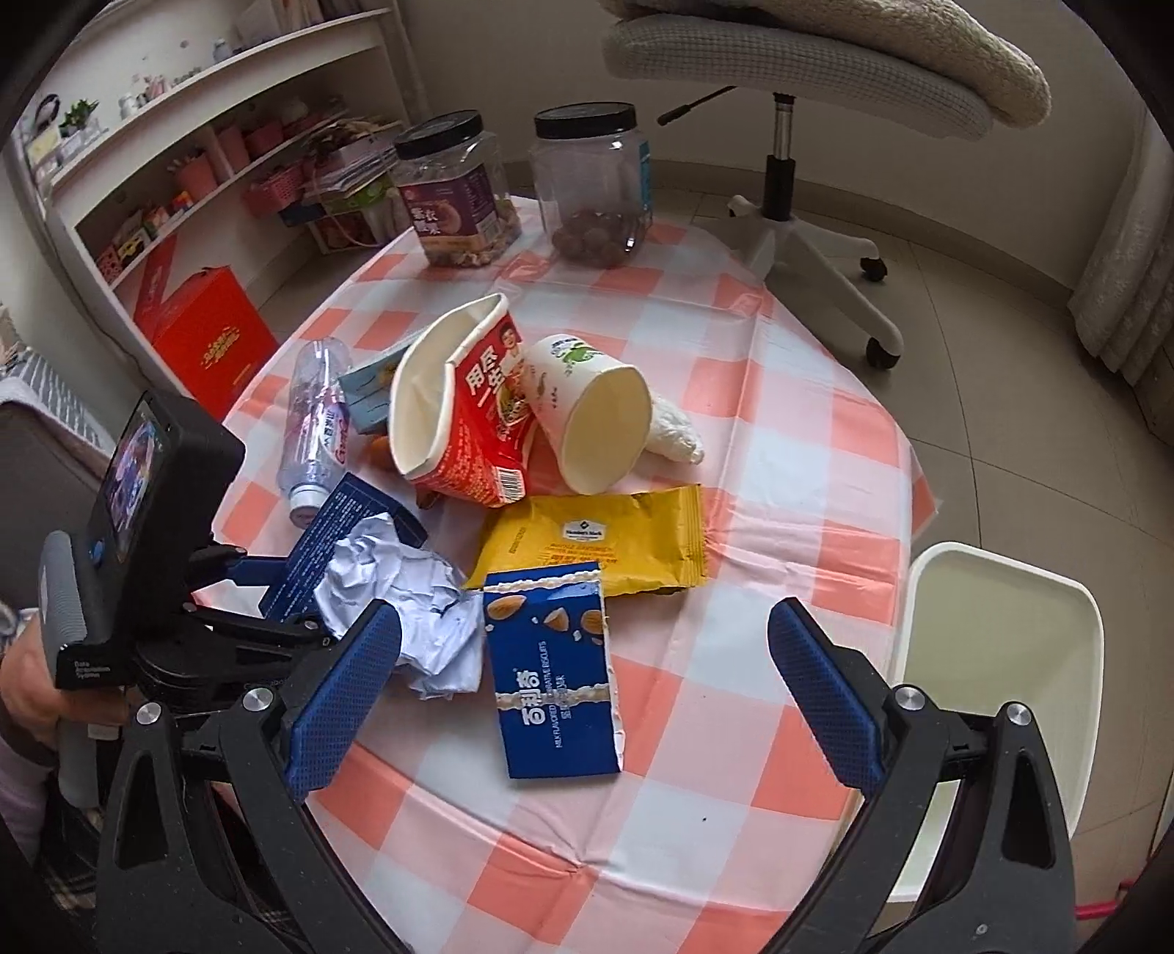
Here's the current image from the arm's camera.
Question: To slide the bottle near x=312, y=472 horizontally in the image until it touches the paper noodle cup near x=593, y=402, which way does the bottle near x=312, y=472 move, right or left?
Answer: right

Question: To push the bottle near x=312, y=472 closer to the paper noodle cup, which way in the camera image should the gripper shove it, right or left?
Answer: right

